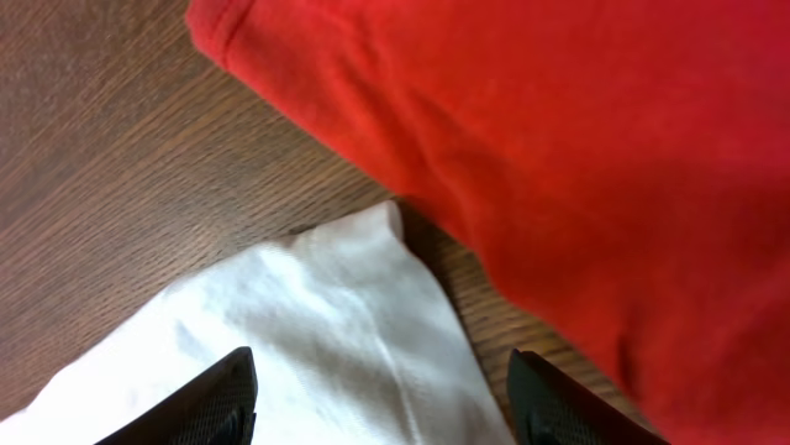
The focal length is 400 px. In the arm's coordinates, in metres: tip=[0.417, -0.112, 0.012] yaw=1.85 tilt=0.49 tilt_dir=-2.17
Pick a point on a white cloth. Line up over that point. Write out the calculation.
White cloth: pixel (325, 297)
Going straight down, the gripper lands at: (415, 337)
Gap right in the image ≈ -0.029 m
Gap up in the image ≈ 0.009 m
Image right, in the arm's axes = (cos(yaw), sin(yaw)) = (cos(1.85), sin(1.85)) = (-0.276, 0.961)
Image up, in the arm's axes = (-sin(yaw), cos(yaw)) = (-0.961, -0.276)
Move = gap right × image right + gap up × image up = -0.029 × (-0.276, 0.961) + 0.009 × (-0.961, -0.276) = (-0.001, -0.030) m
New position = tip + move = (0.417, -0.112) + (-0.001, -0.030) = (0.416, -0.142) m
Length of the move = √((-0.001)² + (-0.030)²) = 0.030 m
Lined up to begin with (within 0.02 m)? 0.030 ≥ 0.02, so no
